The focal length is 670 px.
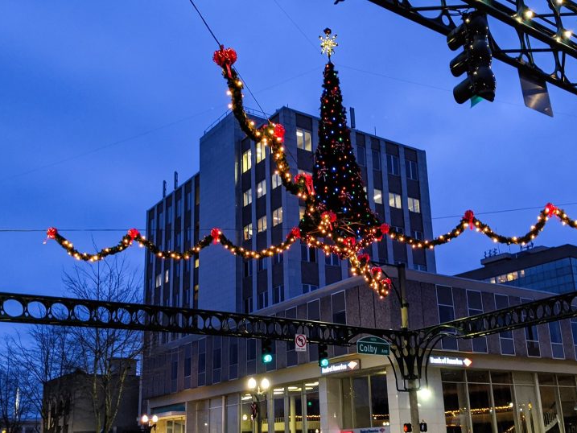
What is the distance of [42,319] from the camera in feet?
68.2

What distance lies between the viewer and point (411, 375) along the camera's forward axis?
86.8 ft

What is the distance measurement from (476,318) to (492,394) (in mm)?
11863

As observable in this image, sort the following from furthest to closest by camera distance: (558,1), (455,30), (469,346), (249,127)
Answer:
(469,346) > (249,127) > (558,1) > (455,30)

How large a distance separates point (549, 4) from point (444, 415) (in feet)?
83.8

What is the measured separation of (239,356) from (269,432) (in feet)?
17.1

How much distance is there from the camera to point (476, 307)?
36630mm

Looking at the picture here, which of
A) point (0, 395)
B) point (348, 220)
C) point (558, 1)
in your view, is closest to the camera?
point (558, 1)

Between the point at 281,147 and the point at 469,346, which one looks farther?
the point at 469,346

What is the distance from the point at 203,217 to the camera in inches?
2548

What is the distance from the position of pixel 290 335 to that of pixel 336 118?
28.3 ft

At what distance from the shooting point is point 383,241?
59184mm

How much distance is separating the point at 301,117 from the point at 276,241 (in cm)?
1113

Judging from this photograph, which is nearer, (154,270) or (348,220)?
(348,220)

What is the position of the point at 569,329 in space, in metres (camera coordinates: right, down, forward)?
(17.08, 6.88, 40.31)

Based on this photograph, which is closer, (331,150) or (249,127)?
(249,127)

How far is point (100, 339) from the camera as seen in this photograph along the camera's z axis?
38338 millimetres

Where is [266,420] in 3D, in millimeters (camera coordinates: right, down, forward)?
(-1383, 13038, 42829)

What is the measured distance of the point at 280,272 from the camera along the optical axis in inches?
2112

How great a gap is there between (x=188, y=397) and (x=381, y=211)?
75.2ft

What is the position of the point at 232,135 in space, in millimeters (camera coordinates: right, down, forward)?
(-5077, -7408, 61457)

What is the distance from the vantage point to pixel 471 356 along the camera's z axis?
115 feet

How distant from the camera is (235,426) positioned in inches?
1776
